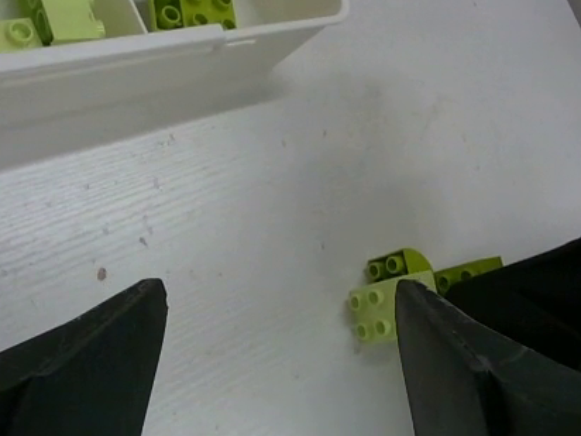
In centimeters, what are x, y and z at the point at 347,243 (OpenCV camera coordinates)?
(3.4, 1.5, 32.3)

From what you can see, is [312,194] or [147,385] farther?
[312,194]

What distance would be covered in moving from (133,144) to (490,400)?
0.751ft

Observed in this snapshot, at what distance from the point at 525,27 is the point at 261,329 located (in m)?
0.408

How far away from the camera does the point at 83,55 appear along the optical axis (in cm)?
20.3

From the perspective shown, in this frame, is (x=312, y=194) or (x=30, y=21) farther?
(x=312, y=194)

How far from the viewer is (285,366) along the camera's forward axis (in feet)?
0.915

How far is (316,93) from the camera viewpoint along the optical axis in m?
0.345

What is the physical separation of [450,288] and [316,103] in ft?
0.461

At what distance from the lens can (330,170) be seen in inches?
13.11

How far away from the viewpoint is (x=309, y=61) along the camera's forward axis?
35.0 centimetres

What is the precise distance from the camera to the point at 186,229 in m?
0.273

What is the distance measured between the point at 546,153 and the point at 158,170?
34.9cm

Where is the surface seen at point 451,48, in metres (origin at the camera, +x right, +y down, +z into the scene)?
(0.129, -0.135, 0.438)

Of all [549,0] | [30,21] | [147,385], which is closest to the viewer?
[147,385]

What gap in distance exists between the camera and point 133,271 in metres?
0.253

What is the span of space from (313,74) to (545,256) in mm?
182

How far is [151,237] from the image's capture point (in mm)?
262

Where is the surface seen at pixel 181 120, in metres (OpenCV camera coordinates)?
(-0.056, -0.050, 0.289)

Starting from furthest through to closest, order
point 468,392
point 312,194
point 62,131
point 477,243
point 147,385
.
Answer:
point 477,243 > point 312,194 > point 62,131 > point 147,385 > point 468,392

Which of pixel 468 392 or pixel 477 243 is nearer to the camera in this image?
pixel 468 392

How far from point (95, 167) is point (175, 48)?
0.226 feet

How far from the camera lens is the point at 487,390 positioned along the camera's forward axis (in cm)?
7.7
